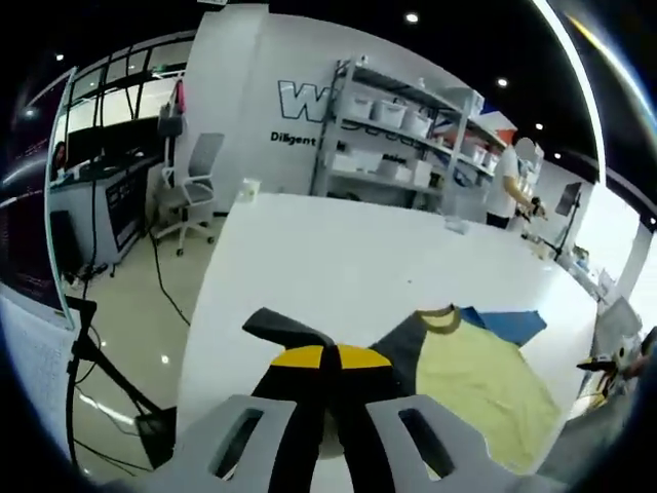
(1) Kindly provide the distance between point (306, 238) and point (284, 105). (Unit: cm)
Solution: About 215.4 centimetres.
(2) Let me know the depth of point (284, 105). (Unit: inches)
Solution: About 80.3 inches.
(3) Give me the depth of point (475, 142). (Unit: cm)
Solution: About 277.5 centimetres.
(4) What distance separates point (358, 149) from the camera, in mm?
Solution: About 2201 millimetres.
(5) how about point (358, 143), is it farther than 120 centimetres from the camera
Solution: Yes.
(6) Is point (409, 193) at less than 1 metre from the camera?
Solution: No.
